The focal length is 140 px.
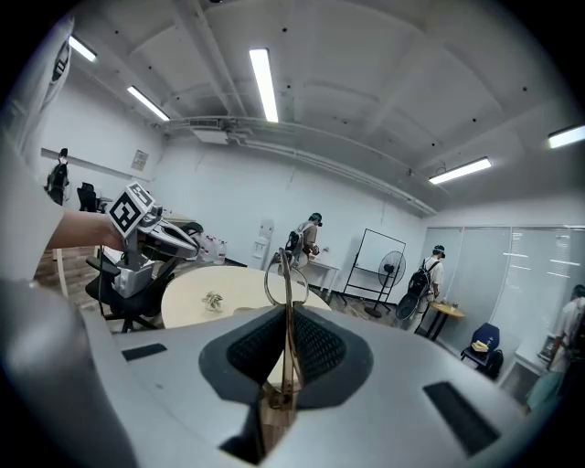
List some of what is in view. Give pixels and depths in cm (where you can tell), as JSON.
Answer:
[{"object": "table", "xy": [196, 283], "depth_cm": 69.2}, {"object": "glasses", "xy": [285, 274]}]

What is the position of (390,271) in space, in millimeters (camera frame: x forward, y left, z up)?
(2486, -2074, -684)

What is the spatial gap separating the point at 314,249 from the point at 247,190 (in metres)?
2.073

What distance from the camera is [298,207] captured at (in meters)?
3.069

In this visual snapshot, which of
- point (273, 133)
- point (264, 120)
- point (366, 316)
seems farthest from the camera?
point (273, 133)

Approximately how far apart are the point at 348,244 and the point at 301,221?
1.242 metres

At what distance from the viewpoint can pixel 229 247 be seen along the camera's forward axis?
10.247 ft

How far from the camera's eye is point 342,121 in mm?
2291

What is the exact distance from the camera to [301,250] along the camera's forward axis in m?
2.201

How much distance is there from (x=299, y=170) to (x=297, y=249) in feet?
6.424

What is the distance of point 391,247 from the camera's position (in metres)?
2.797

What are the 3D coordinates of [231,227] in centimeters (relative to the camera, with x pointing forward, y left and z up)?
(309.8, 140.7, 26.3)

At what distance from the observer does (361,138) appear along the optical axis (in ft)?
8.420

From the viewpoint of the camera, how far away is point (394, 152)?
250.3cm

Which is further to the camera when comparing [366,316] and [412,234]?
[412,234]

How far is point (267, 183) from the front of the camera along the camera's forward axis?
3043 mm

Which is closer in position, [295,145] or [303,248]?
[303,248]

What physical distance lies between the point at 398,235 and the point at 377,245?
3.059 feet
